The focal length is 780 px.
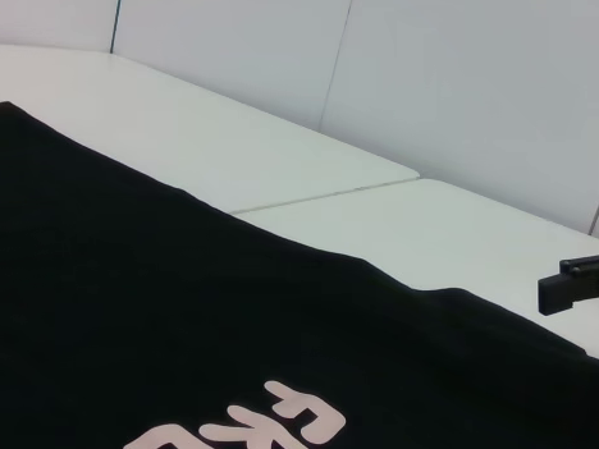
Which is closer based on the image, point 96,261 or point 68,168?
point 96,261

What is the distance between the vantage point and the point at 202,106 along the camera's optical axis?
992 mm

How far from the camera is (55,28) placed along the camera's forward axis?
42.93 inches

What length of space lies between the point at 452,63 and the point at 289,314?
53.9 cm

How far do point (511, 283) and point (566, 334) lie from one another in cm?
8.8

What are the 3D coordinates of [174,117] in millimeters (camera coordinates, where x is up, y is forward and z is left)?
(125, 903, 145)

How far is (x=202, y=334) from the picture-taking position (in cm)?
43.2

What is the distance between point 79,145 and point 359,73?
0.412 m

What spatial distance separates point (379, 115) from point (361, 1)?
0.468 feet

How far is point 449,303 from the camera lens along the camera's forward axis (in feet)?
1.818

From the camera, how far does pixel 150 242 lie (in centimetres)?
53.7

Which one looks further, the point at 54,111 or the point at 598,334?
the point at 54,111

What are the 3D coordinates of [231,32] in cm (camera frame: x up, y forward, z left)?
(26.5, 107.0, 9.4)

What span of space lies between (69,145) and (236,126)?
27.9 cm

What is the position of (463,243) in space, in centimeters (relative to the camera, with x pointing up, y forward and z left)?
(-1.8, 72.1, -15.1)

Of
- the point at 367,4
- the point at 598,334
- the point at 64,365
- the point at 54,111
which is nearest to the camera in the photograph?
the point at 64,365

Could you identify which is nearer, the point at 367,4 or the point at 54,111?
the point at 54,111

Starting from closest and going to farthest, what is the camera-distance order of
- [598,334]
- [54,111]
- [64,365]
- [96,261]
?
[64,365]
[96,261]
[598,334]
[54,111]

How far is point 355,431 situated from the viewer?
0.377 metres

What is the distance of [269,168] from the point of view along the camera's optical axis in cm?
80.1

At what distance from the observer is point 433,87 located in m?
0.941

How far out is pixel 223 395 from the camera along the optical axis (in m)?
0.379
